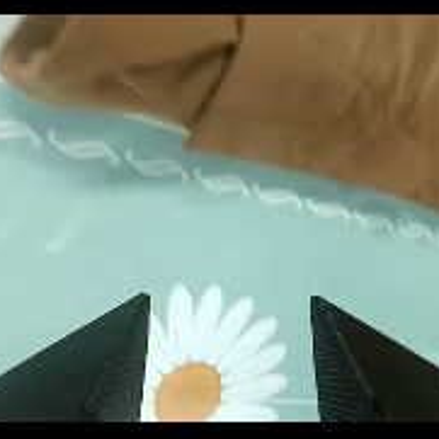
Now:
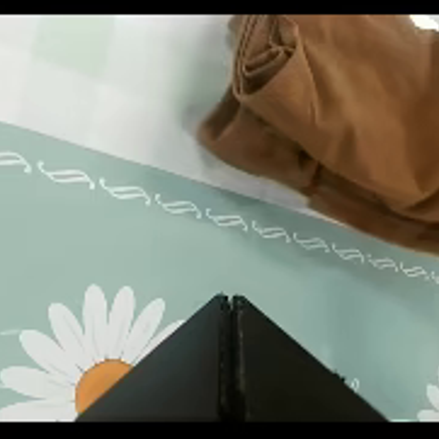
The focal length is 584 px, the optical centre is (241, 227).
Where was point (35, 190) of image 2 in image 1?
[119, 179]
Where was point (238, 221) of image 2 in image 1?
[339, 207]
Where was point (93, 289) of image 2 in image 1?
[178, 289]
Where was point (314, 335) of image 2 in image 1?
[402, 327]
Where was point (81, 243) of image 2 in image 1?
[168, 238]
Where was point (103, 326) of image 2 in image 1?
[187, 327]
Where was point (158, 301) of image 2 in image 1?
[246, 301]
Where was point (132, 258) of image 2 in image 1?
[222, 253]
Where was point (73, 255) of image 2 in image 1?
[159, 252]
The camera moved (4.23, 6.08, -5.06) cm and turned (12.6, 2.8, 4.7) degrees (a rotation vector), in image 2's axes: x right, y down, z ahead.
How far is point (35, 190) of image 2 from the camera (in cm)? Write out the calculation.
Same point in image 1: (119, 179)
Lens distortion: small
Corrected for the turn = (119, 179) rotated by (-12.6, -2.8, -4.7) degrees = (89, 320)
Disparity in y = 320 - 190 = 130 px
Pixels from centre = 320 - 227 = 93 px
Depth = (focal length × move down - pixels from centre × move ahead) / disparity = (584 × 6.08 - 93 × (-5.06)) / 130 = (3550.72 - (-470.58)) / 130 = 4021.3 / 130 = 30.9 cm
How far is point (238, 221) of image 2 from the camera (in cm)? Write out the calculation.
Same point in image 1: (339, 207)
Lens distortion: small
Corrected for the turn = (339, 207) rotated by (-12.6, -2.8, -4.7) degrees = (314, 329)
Disparity in y = 329 - 221 = 108 px
Pixels from centre = 329 - 227 = 102 px
Depth = (focal length × move down - pixels from centre × move ahead) / disparity = (584 × 6.08 - 102 × (-5.06)) / 108 = (3550.72 - (-516.12)) / 108 = 4066.84 / 108 = 37.7 cm
